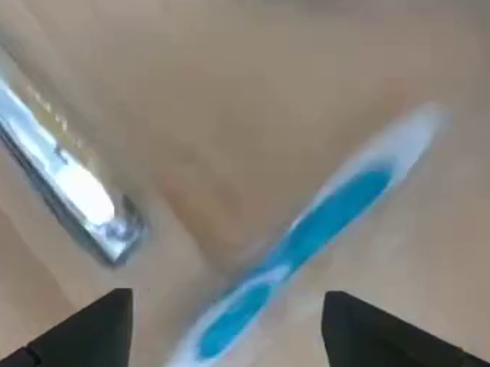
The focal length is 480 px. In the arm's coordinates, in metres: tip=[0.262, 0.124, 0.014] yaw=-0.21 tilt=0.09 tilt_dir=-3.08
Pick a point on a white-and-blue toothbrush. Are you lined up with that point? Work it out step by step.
White-and-blue toothbrush: pixel (291, 259)
Going straight down, the gripper lands at: (237, 256)
Error right in the picture ≈ 0.015 m
Error up in the picture ≈ 0.002 m
Picture right, in the arm's axes = (cos(yaw), sin(yaw)) = (cos(-0.21), sin(-0.21)) = (0.978, -0.208)
Picture up, in the arm's axes = (-sin(yaw), cos(yaw)) = (0.208, 0.978)
Move = error right · picture right + error up · picture up = 0.015 · (0.978, -0.208) + 0.002 · (0.208, 0.978) = (0.015, -0.001) m
Goal = tip + move = (0.262, 0.124) + (0.015, -0.001) = (0.277, 0.123) m
Length of the move = √(0.015² + (-0.001)²) = 0.015 m
Lined up (within 0.02 m)? 0.015 < 0.02, so yes
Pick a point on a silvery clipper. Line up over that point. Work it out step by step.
Silvery clipper: pixel (22, 113)
Going straight down, the gripper lands at: (237, 256)
Error right in the picture ≈ -0.055 m
Error up in the picture ≈ 0.040 m
Picture right, in the arm's axes = (cos(yaw), sin(yaw)) = (cos(-0.21), sin(-0.21)) = (0.978, -0.208)
Picture up, in the arm's axes = (-sin(yaw), cos(yaw)) = (0.208, 0.978)
Move = error right · picture right + error up · picture up = -0.055 · (0.978, -0.208) + 0.040 · (0.208, 0.978) = (-0.045, 0.051) m
Goal = tip + move = (0.262, 0.124) + (-0.045, 0.051) = (0.217, 0.175) m
Length of the move = √((-0.045)² + 0.051²) = 0.068 m
Lined up before the move (within 0.02 m)? 0.068 ≥ 0.02, so no
